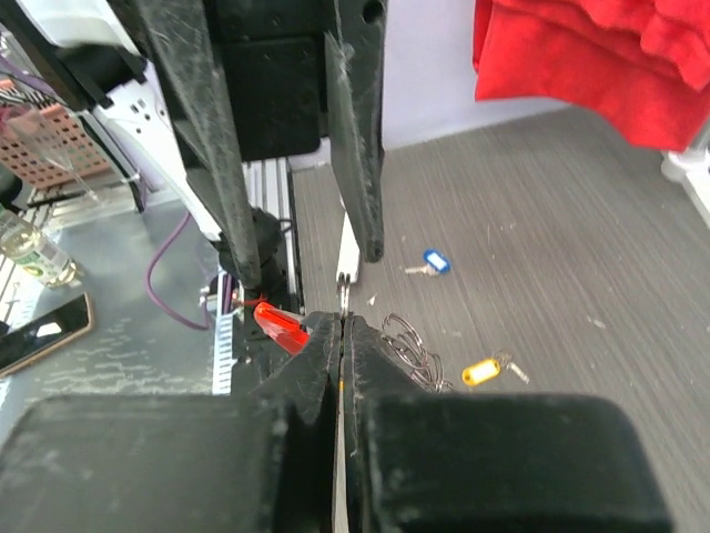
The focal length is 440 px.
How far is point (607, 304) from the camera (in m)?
0.559
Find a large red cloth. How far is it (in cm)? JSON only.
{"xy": [553, 49], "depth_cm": 54.7}
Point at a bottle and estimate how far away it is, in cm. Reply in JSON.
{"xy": [26, 244], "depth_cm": 69.2}
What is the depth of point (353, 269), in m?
0.642
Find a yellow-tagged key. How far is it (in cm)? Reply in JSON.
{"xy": [484, 371], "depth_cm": 53.4}
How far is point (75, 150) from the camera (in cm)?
80.9
